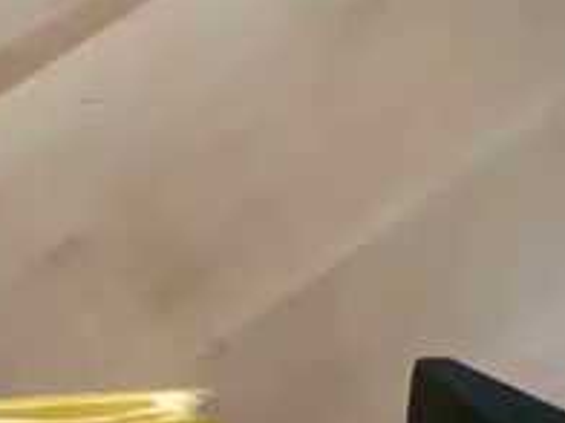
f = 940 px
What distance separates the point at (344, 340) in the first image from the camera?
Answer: Maybe 239 mm.
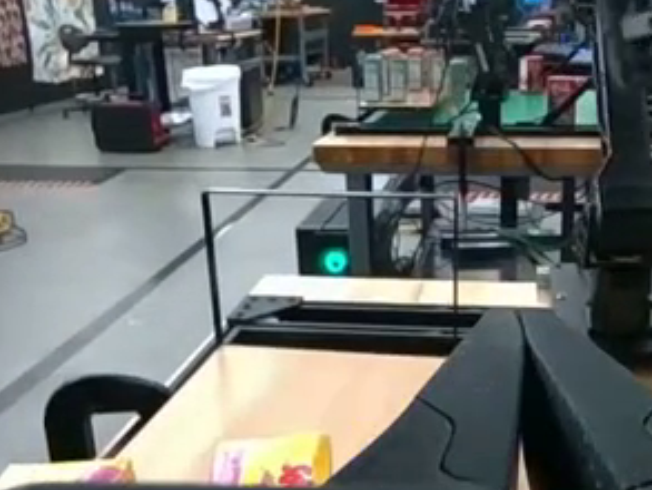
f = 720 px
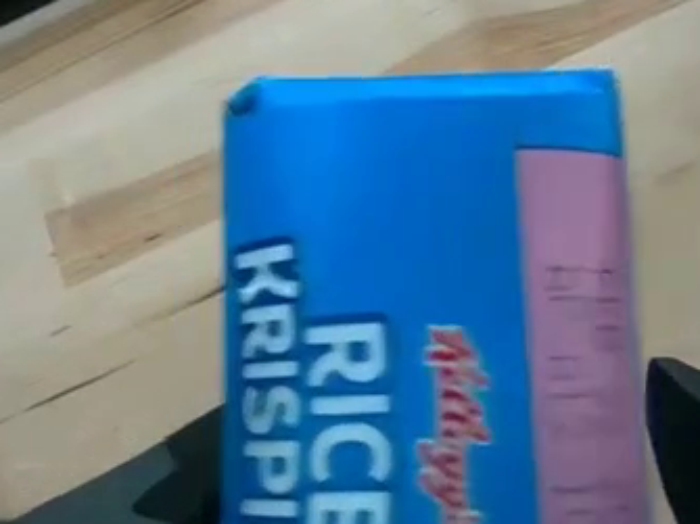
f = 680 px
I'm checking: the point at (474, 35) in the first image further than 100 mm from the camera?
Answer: Yes.
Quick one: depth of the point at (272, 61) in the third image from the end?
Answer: Roughly 257 mm from the viewpoint.
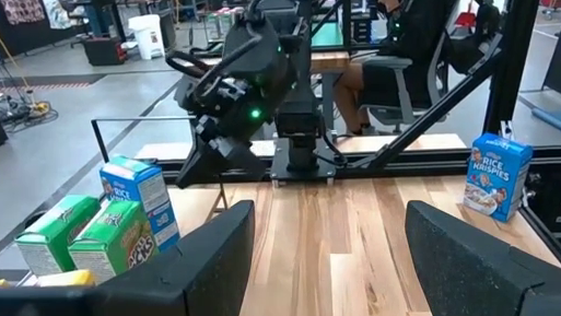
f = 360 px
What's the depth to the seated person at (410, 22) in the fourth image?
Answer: The depth is 1482 mm.
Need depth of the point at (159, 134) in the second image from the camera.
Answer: Approximately 5470 mm.
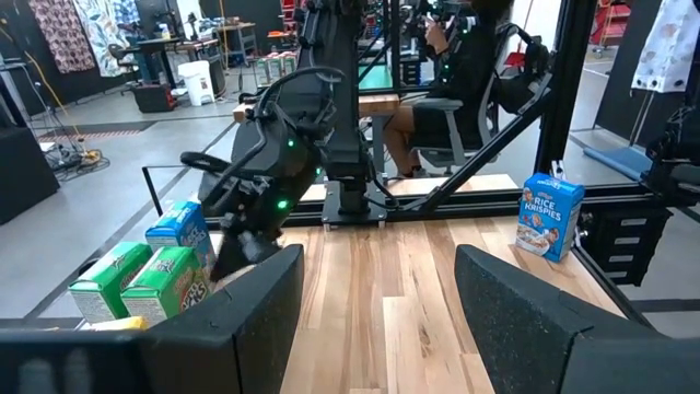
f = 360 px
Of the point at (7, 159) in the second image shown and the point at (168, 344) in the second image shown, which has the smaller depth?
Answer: Looks like the point at (168, 344) in the second image shown.
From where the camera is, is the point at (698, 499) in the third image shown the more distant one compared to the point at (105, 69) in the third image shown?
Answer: No.
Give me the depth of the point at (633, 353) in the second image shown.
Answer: I'd say 616 mm.
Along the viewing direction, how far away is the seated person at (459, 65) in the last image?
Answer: Estimated at 1520 mm.
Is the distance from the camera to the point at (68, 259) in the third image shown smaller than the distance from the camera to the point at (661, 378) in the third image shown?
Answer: No.
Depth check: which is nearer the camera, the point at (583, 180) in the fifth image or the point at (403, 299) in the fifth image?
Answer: Going with the point at (403, 299) in the fifth image.
